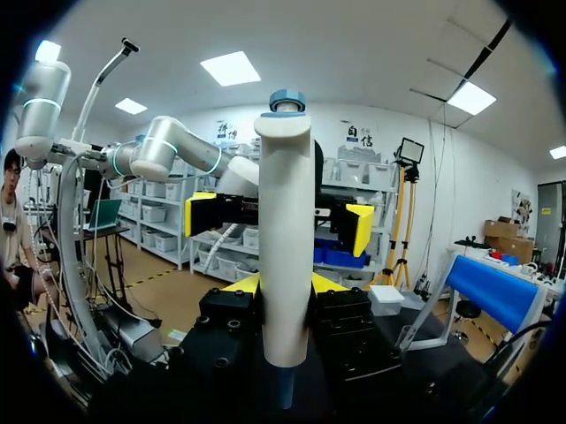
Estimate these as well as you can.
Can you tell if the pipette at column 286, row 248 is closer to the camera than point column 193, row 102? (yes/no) yes
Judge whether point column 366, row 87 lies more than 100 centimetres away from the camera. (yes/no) yes
